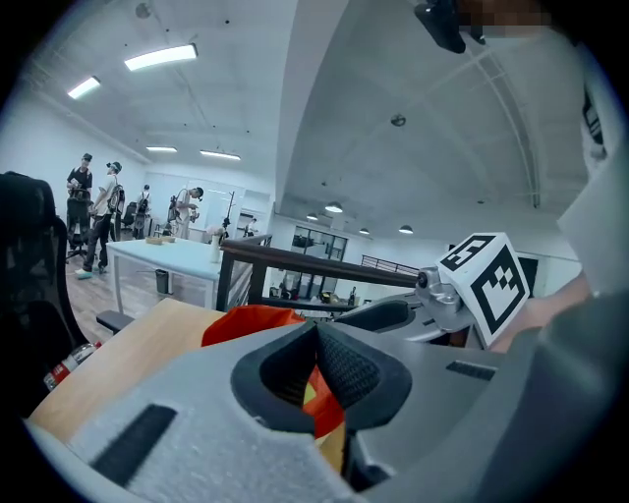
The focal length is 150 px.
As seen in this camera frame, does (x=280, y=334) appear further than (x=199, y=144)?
No

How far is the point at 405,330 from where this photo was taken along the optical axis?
104 mm

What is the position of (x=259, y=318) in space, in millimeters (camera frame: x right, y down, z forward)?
(-81, 103, 202)

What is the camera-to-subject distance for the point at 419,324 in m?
0.10

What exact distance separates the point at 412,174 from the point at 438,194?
3.671 feet

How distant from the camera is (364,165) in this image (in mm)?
3364

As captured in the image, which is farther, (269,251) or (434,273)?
(269,251)

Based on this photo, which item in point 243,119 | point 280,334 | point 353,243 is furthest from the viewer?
point 353,243

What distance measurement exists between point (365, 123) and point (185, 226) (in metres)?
3.73

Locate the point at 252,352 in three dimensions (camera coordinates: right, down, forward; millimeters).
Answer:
(-32, 52, 64)

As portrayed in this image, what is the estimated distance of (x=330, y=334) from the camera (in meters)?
0.09

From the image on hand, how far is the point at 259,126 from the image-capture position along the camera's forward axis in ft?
9.43

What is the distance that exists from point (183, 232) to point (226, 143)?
3110 millimetres

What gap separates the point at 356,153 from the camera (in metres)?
3.03

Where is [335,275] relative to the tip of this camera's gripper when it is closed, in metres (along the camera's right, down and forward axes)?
(0.096, 0.073, 0.606)

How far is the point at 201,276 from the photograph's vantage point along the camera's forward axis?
2.627ft

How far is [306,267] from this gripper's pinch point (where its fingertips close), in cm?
55.6

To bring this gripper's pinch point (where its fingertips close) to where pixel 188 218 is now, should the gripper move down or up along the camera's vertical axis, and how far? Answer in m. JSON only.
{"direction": "up", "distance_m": 0.622}

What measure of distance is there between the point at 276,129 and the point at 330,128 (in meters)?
1.39

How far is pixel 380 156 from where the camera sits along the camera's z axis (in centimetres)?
288.0

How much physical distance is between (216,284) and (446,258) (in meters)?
1.08

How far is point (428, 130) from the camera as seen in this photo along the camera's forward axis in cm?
173.1

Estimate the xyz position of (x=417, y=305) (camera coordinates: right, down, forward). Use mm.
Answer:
(116, 62, 142)

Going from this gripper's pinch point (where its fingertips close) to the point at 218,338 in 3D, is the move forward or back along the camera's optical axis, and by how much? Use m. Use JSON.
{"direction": "forward", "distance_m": 0.022}

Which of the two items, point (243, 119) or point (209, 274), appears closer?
point (209, 274)

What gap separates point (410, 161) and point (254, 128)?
12.474ft

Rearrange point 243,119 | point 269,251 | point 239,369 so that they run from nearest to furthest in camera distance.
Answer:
point 239,369 < point 269,251 < point 243,119
